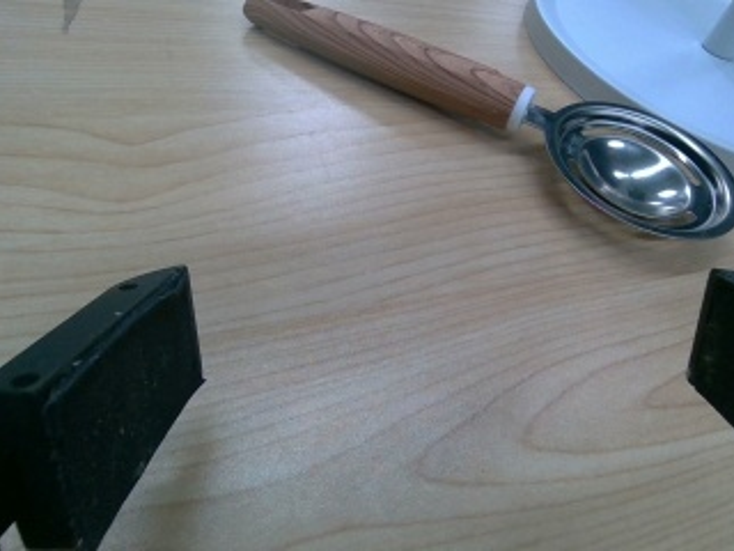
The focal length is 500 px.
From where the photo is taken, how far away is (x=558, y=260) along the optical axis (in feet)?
0.511

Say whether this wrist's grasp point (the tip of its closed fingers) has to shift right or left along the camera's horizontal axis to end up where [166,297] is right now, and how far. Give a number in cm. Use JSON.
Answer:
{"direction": "left", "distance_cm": 4.6}

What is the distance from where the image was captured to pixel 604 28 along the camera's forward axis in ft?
0.812

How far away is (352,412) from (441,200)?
79 millimetres

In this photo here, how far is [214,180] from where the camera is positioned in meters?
0.154

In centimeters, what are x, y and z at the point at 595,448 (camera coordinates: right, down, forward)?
(5.6, 4.3, 11.9)

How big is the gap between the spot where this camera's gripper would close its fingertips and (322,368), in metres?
0.035

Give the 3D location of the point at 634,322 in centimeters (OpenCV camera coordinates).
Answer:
(8.0, 1.4, 14.5)

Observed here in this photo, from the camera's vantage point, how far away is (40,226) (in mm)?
134

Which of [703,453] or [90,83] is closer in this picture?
[703,453]

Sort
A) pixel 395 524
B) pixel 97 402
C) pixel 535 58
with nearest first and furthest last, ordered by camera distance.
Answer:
pixel 97 402 < pixel 395 524 < pixel 535 58

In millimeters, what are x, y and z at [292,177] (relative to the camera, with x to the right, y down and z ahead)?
(-24, -31, 160)

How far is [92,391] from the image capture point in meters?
0.062

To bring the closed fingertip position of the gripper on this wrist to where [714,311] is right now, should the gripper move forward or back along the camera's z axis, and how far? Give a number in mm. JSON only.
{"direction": "back", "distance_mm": 30}

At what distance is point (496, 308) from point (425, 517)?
0.199 feet

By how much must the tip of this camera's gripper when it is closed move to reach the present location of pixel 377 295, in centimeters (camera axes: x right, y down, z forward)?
(-1.3, 0.3, 2.6)

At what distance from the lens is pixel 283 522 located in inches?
3.94

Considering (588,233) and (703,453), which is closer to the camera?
(703,453)

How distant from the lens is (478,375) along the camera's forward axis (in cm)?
12.6

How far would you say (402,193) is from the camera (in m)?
0.163

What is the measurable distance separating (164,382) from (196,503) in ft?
0.119

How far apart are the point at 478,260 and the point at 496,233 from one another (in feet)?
0.049

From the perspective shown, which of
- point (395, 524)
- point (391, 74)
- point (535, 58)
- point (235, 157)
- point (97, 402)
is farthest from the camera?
point (535, 58)

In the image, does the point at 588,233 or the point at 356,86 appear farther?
the point at 356,86

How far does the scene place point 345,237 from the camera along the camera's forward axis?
0.148 m

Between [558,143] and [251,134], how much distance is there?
0.107 meters

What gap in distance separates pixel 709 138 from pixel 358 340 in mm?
175
